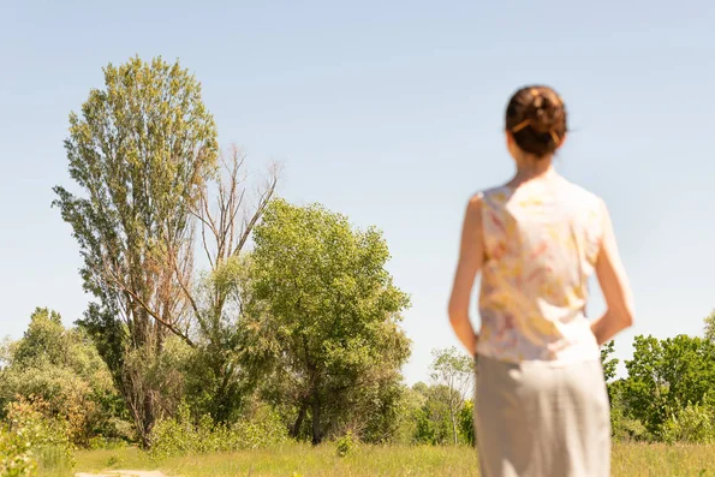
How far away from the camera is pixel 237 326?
99.5 feet

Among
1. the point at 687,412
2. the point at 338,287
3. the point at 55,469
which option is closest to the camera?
the point at 55,469

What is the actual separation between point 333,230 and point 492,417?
89.8ft

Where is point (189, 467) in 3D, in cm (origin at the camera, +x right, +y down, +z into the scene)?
(-396, 541, 1874)

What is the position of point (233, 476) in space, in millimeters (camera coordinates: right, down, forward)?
(-2316, 4453, 14885)

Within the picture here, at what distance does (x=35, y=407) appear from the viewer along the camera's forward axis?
43042mm

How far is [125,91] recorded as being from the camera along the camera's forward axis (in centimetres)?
3347

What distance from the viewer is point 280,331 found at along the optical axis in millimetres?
29480

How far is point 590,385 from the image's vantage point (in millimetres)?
3028

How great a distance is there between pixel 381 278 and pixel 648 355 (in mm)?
27600

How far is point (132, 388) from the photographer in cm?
3249

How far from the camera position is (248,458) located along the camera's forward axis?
61.7 ft

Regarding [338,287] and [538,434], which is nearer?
[538,434]

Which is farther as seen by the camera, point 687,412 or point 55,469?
point 687,412

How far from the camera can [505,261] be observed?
3.06 metres

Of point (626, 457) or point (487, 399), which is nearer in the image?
point (487, 399)

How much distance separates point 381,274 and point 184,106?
1142 cm

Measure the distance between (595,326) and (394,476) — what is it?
26.4 ft

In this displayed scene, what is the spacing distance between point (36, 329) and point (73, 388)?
9697mm

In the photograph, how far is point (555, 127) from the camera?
3.11 meters

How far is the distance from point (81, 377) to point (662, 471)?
46159 millimetres

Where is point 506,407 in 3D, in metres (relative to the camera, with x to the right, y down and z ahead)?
(0.56, 0.64, 3.02)

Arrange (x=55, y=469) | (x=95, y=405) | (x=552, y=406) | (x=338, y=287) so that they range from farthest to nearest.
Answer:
(x=95, y=405) > (x=338, y=287) > (x=55, y=469) > (x=552, y=406)
